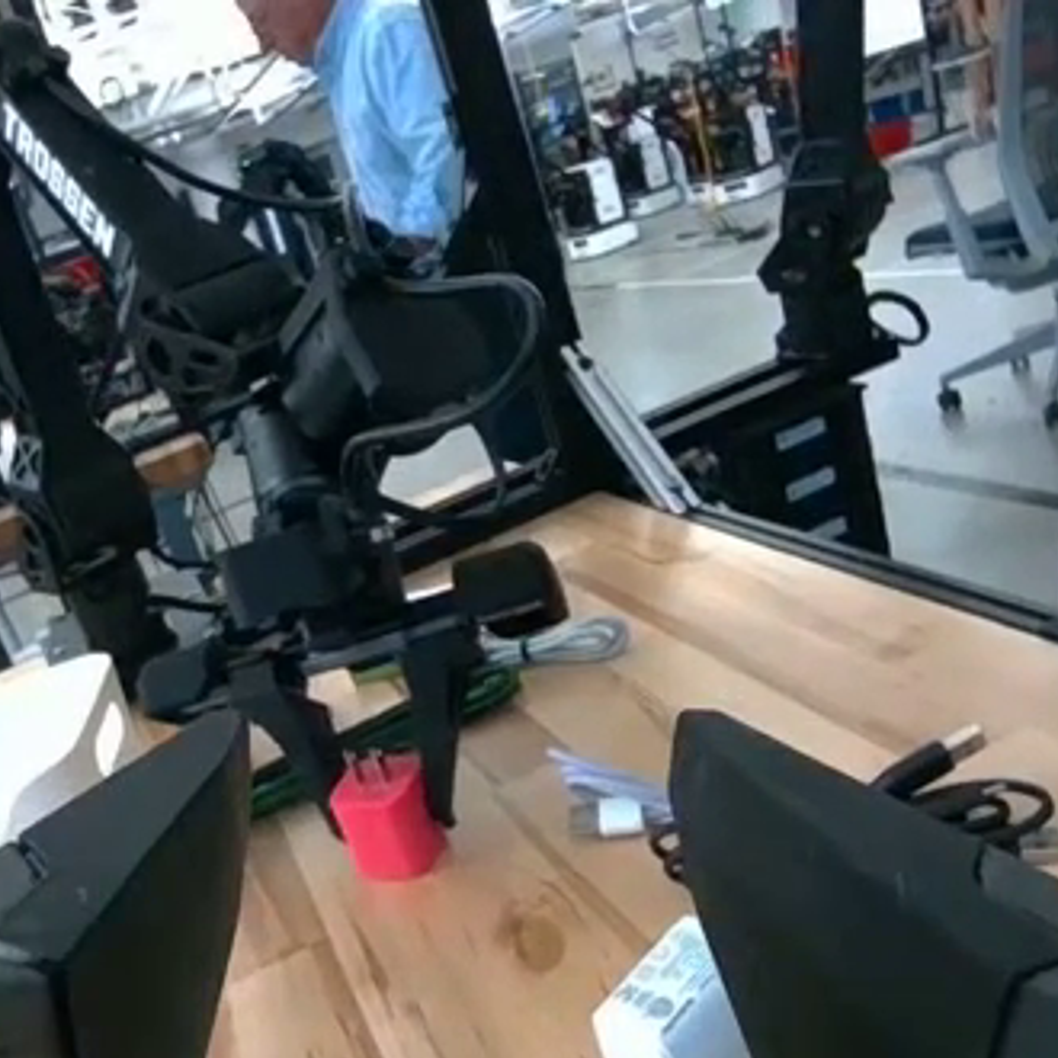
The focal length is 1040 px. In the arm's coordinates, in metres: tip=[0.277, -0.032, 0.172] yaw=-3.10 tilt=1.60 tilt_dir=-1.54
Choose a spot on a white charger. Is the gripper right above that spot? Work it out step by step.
White charger: at (671, 1037)
Spot straight below the gripper: below the picture
Gap right in the picture ≈ 0.011 m
Gap up in the picture ≈ 0.119 m
Picture right, in the arm's axes = (cos(yaw), sin(yaw)) = (cos(-3.10), sin(-3.10)) = (-0.999, -0.042)
Picture up, in the arm's axes = (-sin(yaw), cos(yaw)) = (0.042, -0.999)
Move = gap right · picture right + gap up · picture up = 0.011 · (-0.999, -0.042) + 0.119 · (0.042, -0.999) = (-0.006, -0.119) m
Goal = tip + move = (0.277, -0.032) + (-0.006, -0.119) = (0.271, -0.151) m
Length of the move = √((-0.006)² + (-0.119)²) = 0.119 m
Lined up (within 0.02 m)? 0.119 ≥ 0.02, so no
